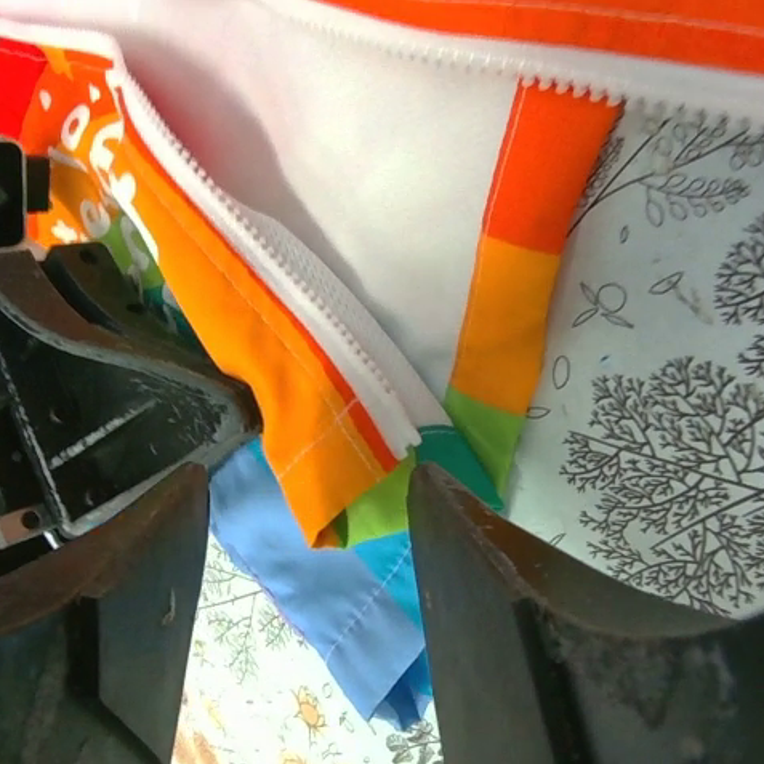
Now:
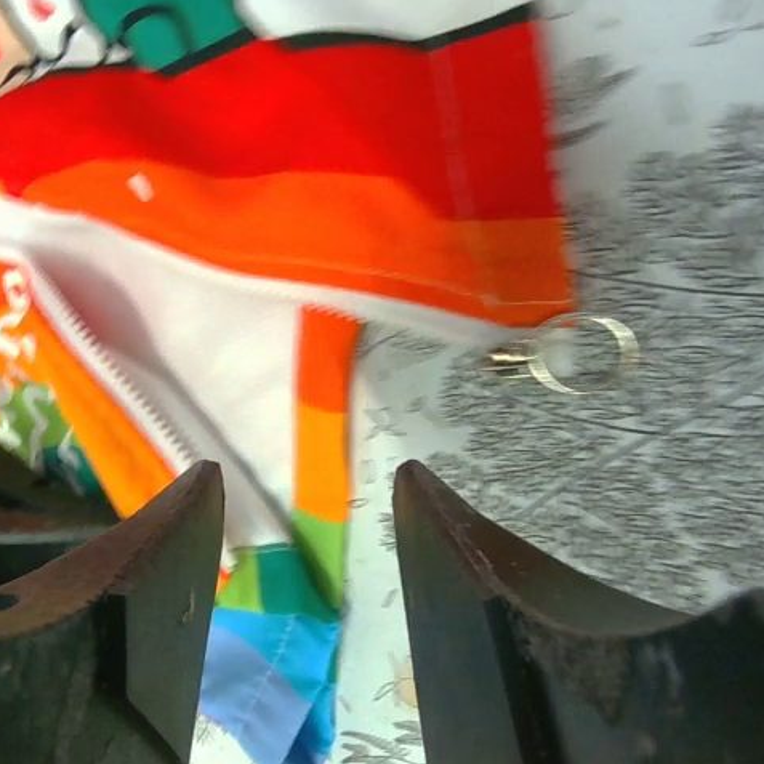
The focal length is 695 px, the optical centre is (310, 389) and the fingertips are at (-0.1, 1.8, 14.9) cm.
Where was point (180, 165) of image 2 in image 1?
out of view
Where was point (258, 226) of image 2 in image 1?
out of view
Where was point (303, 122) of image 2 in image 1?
out of view
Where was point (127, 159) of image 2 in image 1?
out of view
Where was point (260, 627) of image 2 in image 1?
[374, 538]
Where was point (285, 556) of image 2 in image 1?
[442, 440]
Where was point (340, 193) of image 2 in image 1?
out of view
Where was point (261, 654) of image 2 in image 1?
[371, 568]
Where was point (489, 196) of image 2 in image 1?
out of view
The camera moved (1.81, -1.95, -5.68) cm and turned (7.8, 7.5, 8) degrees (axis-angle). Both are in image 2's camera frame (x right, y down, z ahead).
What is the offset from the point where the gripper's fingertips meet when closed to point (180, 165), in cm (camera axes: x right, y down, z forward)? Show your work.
Match in image 1: out of view, so can't triangulate
Depth ≈ 20.1 cm
Right of the camera = (x - centre x) × depth / focal length = (180 - 310) × 20.1 / 695 = -3.8 cm
Down from the camera = (y - centre y) × depth / focal length = (165 - 389) × 20.1 / 695 = -6.5 cm
Offset = (right, down, depth) - fingertips = (-3.8, -6.5, 20.1) - (-0.1, 1.8, 14.9) = (-3.7, -8.3, 5.2) cm
Would closing now pinch that exact spot? no
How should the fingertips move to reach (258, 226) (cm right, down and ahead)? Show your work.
Match in image 1: out of view, so can't triangulate
Depth ≈ 19.2 cm
Right of the camera = (x - centre x) × depth / focal length = (258 - 310) × 19.2 / 695 = -1.4 cm
Down from the camera = (y - centre y) × depth / focal length = (226 - 389) × 19.2 / 695 = -4.5 cm
Offset = (right, down, depth) - fingertips = (-1.4, -4.5, 19.2) - (-0.1, 1.8, 14.9) = (-1.3, -6.3, 4.3) cm
Would closing now pinch that exact spot? no
